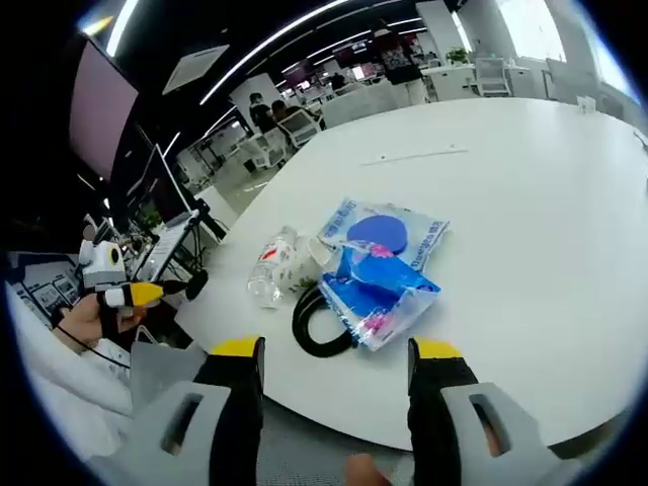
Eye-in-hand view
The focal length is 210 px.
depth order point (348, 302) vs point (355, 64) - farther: point (355, 64)
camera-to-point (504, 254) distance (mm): 220
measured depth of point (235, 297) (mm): 417
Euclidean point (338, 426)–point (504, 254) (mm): 298
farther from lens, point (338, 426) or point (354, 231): point (354, 231)
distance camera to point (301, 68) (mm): 2556
